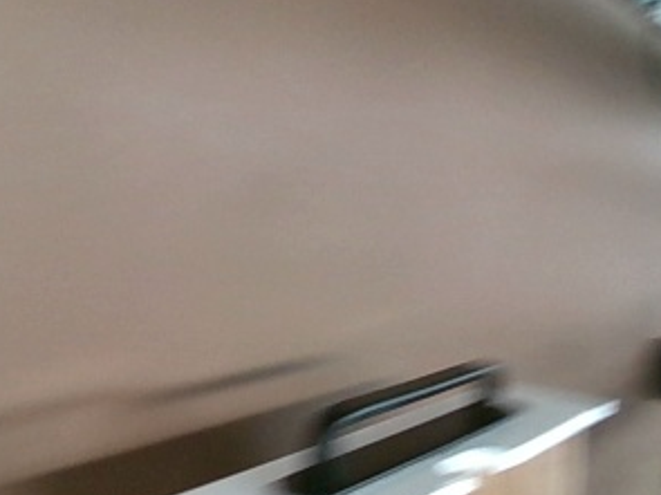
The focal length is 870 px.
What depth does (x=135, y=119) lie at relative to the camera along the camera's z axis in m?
0.462

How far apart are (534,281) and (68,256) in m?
0.598

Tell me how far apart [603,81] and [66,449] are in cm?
78.0

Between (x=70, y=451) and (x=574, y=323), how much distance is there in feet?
2.376

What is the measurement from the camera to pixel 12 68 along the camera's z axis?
39.8 centimetres

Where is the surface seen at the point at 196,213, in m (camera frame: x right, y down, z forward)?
(-0.079, -0.019, 0.507)

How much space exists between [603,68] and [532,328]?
1.030 feet

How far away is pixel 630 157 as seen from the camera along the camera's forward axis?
112.7 cm

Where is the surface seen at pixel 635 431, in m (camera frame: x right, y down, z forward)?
(0.453, 0.274, 1.296)

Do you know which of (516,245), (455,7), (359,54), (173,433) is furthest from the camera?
(516,245)

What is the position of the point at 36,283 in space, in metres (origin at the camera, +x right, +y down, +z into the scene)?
(-0.145, 0.018, 0.422)

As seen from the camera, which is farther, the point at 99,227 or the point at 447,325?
the point at 447,325

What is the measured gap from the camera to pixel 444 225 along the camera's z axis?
754 millimetres

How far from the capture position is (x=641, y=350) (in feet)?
4.180

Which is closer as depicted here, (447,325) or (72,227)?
(72,227)

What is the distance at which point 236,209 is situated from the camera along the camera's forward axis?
0.536 metres

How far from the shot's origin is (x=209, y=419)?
53.8 cm

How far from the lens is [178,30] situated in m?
0.478

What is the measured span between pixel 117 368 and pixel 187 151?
129 millimetres

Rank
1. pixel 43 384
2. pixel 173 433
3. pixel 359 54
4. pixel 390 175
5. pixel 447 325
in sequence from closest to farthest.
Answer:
1. pixel 43 384
2. pixel 173 433
3. pixel 359 54
4. pixel 390 175
5. pixel 447 325

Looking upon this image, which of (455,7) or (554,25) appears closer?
(455,7)

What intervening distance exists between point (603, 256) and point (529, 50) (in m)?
0.345

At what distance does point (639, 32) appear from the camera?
1087 mm
